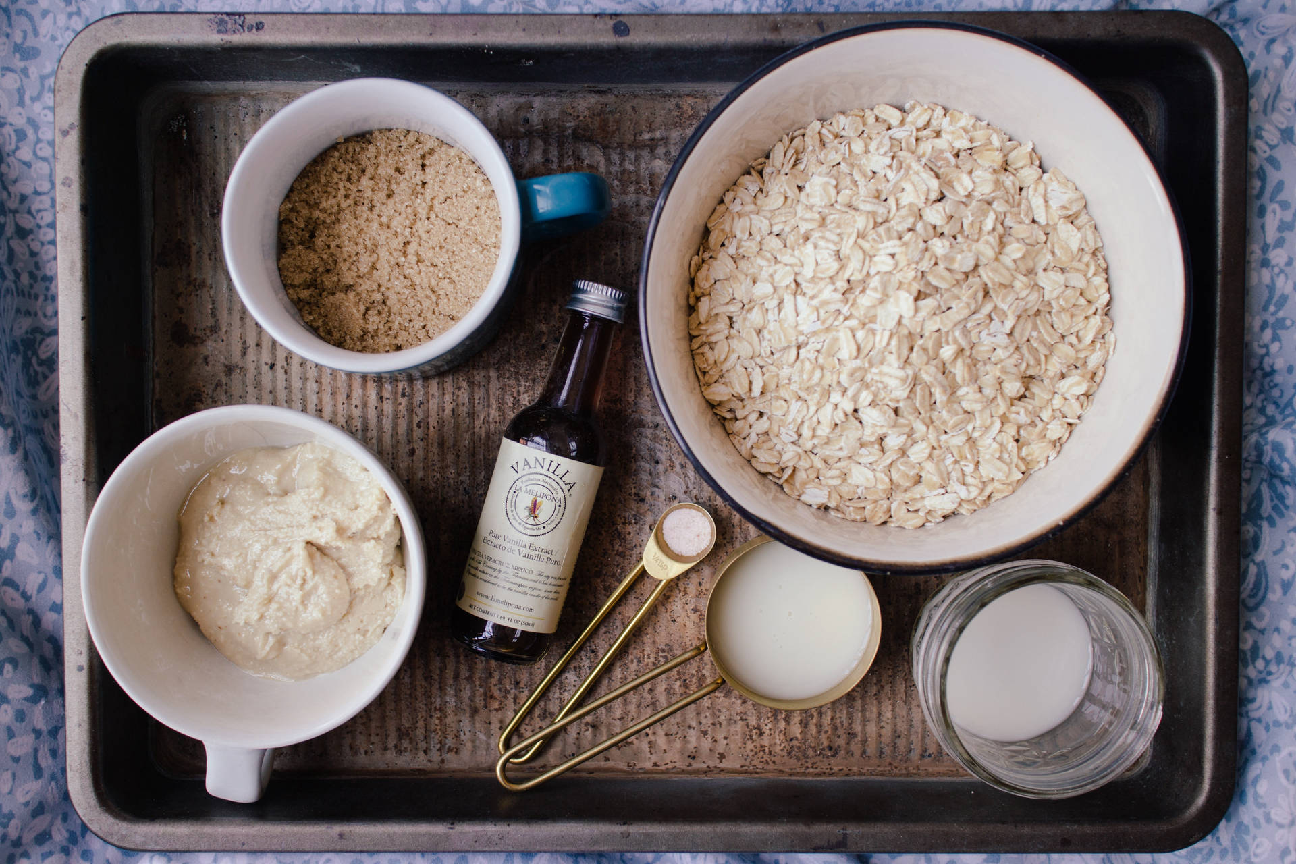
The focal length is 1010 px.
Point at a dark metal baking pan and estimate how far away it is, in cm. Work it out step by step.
Pixel: (446, 448)
Opposite edges: (65, 331), (1235, 593)
Apparent size = sqrt((1235 - 65)**2 + (593 - 331)**2) = 1199 px
Physical size ~ 40.3 cm
Depth = focal length * physical size / apparent size = 1010 * 40.3 / 1199 = 33.9 cm
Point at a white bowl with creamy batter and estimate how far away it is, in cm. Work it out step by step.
Pixel: (179, 642)
Opposite edges: (167, 429), (257, 798)
Apparent size = sqrt((257 - 167)**2 + (798 - 429)**2) = 380 px
Physical size ~ 11.6 cm
Depth = focal length * physical size / apparent size = 1010 * 11.6 / 380 = 30.8 cm
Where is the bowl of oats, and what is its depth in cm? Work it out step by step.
Pixel: (915, 298)
Opposite edges: (763, 528), (1067, 69)
Apparent size = sqrt((1067 - 763)**2 + (528 - 69)**2) = 551 px
Physical size ~ 16.3 cm
Depth = focal length * physical size / apparent size = 1010 * 16.3 / 551 = 29.9 cm
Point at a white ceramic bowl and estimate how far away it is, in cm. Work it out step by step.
Pixel: (1059, 143)
Opposite edges: (775, 61), (1098, 496)
Apparent size = sqrt((1098 - 775)**2 + (496 - 61)**2) = 542 px
Physical size ~ 15.8 cm
Depth = focal length * physical size / apparent size = 1010 * 15.8 / 542 = 29.4 cm
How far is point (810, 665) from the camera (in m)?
0.34
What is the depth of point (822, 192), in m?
0.30
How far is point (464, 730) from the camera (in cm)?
34.6
